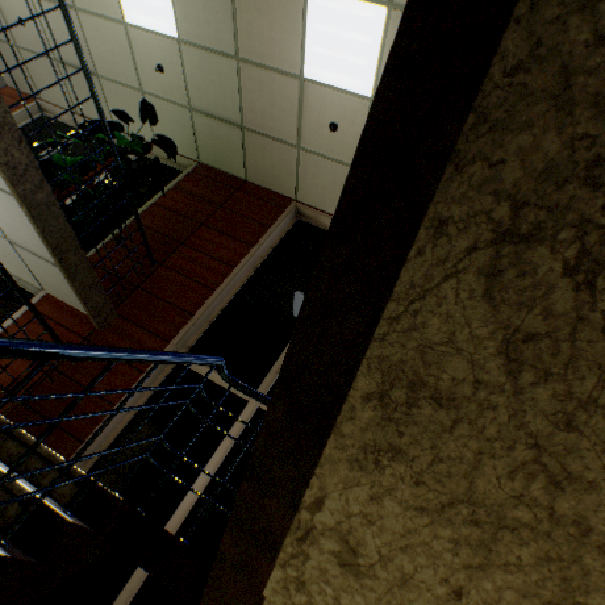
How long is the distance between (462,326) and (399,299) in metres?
0.18

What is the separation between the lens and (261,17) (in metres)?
5.29

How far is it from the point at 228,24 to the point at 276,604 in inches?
247

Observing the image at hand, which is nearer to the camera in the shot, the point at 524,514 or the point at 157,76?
the point at 524,514

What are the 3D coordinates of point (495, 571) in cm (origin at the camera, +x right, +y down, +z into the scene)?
(57, 80, 125)

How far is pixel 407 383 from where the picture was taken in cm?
120

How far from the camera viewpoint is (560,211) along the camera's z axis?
3.15 feet

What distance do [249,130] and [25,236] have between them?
11.8ft

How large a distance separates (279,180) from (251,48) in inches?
77.3

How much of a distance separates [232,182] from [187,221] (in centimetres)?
120

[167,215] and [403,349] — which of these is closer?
[403,349]

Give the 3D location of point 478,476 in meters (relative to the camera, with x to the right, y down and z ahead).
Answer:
(0.50, 0.50, 1.19)

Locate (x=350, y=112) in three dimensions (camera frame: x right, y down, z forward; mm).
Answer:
(622, -2478, 5592)

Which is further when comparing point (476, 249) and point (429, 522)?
point (429, 522)

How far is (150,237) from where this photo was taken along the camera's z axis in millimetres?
6495

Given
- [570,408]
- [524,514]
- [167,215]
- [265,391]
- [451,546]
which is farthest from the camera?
[167,215]

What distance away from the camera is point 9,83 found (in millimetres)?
8831

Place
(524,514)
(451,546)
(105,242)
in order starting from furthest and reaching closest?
(105,242), (451,546), (524,514)

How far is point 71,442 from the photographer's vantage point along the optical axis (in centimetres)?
455

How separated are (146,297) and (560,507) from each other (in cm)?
551

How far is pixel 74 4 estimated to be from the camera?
6.58 m

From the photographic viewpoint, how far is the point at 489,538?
1.22 meters

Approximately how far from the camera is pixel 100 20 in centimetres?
653
